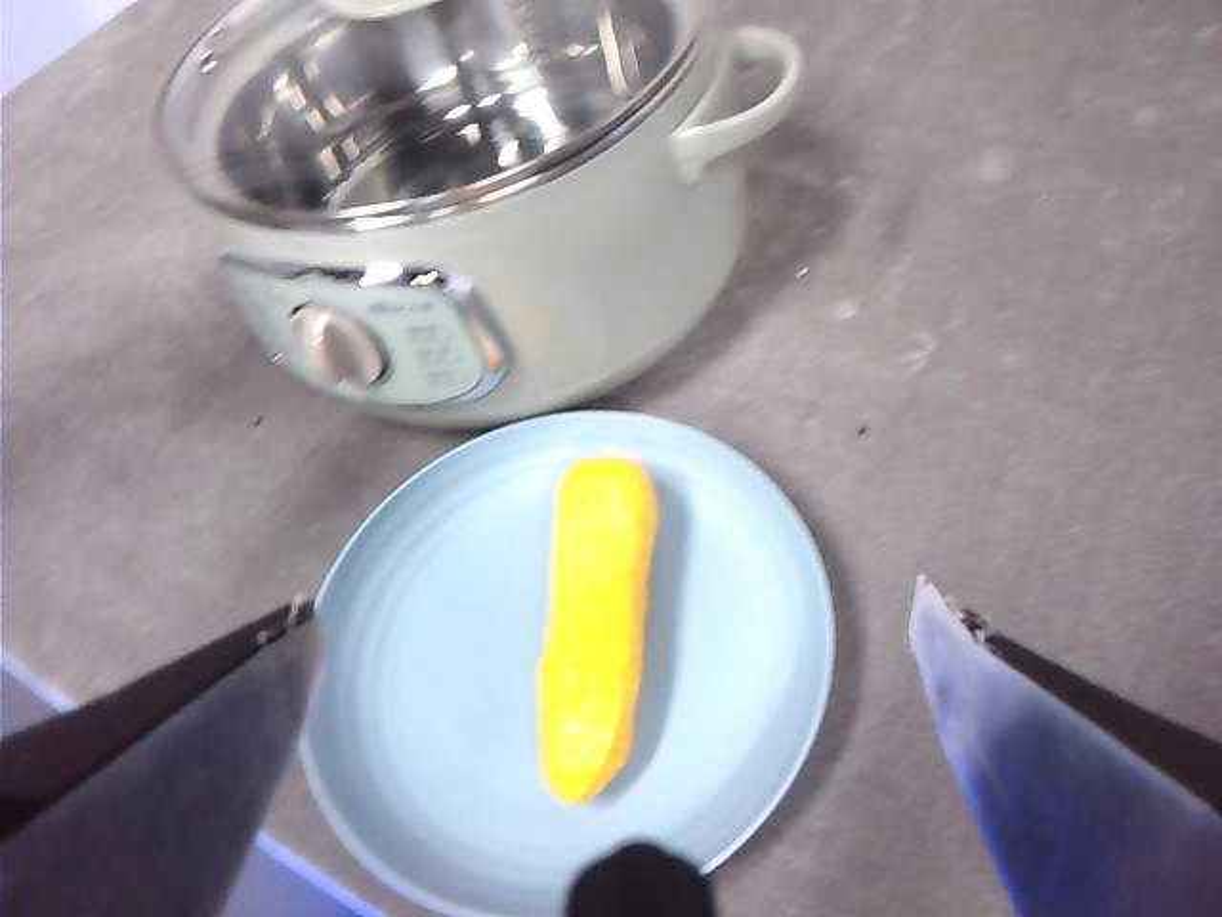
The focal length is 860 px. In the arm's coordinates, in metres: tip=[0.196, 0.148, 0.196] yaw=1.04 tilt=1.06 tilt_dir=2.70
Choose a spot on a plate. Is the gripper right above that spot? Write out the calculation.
Plate: pixel (766, 574)
Going straight down, the gripper lands at: (710, 902)
Error right in the picture ≈ 0.028 m
Error up in the picture ≈ 0.112 m
Picture right, in the arm's axes = (cos(yaw), sin(yaw)) = (cos(1.04), sin(1.04)) = (0.506, 0.862)
Picture up, in the arm's axes = (-sin(yaw), cos(yaw)) = (-0.862, 0.506)
Move = error right × picture right + error up × picture up = 0.028 × (0.506, 0.862) + 0.112 × (-0.862, 0.506) = (-0.082, 0.081) m
Goal = tip + move = (0.196, 0.148) + (-0.082, 0.081) = (0.114, 0.229) m
Length of the move = √((-0.082)² + 0.081²) = 0.115 m
Lined up (within 0.02 m)? 0.115 ≥ 0.02, so no
